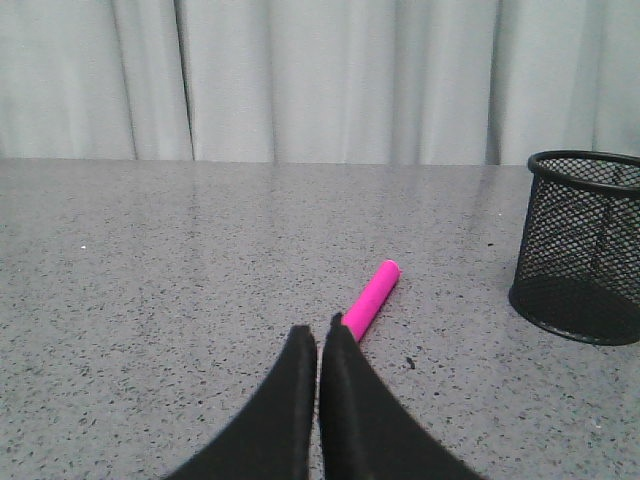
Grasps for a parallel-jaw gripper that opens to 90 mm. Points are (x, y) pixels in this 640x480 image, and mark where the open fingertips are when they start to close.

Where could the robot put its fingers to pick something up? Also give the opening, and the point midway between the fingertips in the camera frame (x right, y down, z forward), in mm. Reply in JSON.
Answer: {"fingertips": [[347, 296], [400, 309]], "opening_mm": 36, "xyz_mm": [34, 54, 323]}

